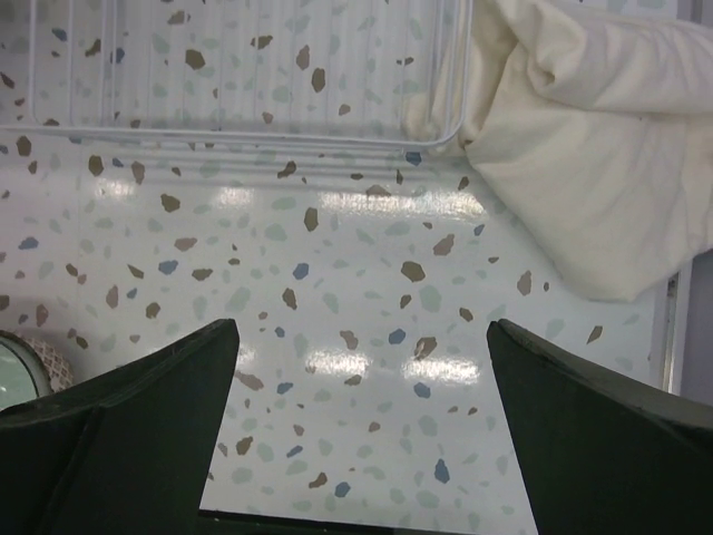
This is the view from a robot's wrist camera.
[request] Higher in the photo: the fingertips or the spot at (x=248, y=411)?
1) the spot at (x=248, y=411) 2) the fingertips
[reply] 2
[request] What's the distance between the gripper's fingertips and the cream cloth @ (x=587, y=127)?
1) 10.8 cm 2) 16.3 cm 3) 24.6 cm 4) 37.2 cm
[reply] 3
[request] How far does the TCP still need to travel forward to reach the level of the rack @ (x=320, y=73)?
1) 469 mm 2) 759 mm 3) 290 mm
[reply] 3
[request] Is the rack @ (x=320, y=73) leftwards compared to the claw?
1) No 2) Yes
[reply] 2
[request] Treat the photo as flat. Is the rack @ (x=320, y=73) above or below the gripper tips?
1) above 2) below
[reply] 1
